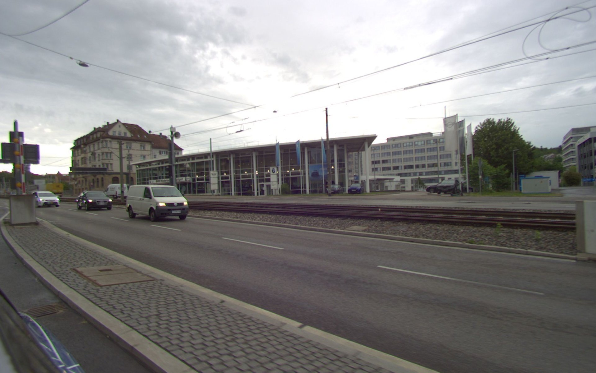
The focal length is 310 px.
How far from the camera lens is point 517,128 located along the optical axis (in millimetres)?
50145

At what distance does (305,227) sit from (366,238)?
10.2ft

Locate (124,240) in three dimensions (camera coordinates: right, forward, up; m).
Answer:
(-6.01, 11.00, -1.89)

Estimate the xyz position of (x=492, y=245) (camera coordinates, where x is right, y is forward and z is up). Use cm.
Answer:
(572, 888, -168)

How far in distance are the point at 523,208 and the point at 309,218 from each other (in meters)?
10.9

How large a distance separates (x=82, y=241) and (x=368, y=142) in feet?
161

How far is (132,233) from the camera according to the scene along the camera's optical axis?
12556 mm

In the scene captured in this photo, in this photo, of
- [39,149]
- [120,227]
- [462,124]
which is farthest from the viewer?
[39,149]

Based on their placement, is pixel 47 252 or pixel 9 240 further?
pixel 9 240

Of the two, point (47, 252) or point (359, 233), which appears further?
point (359, 233)

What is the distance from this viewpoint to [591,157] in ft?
235

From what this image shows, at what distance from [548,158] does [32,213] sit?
82844 millimetres

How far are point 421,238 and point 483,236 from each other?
180cm

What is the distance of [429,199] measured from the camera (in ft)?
98.2

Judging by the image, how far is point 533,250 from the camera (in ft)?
27.0

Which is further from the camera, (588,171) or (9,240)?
(588,171)

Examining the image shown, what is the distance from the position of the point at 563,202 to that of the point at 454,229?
18.5 meters

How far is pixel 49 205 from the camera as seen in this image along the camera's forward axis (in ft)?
104

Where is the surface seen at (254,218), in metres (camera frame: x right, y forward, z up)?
(-2.08, 16.61, -1.73)

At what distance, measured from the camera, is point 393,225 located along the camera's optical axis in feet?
41.3

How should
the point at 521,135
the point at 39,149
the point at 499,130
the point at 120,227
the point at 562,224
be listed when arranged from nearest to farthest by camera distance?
1. the point at 562,224
2. the point at 120,227
3. the point at 39,149
4. the point at 499,130
5. the point at 521,135

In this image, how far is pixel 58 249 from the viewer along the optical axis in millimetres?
8160

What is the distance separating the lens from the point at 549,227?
10.0m
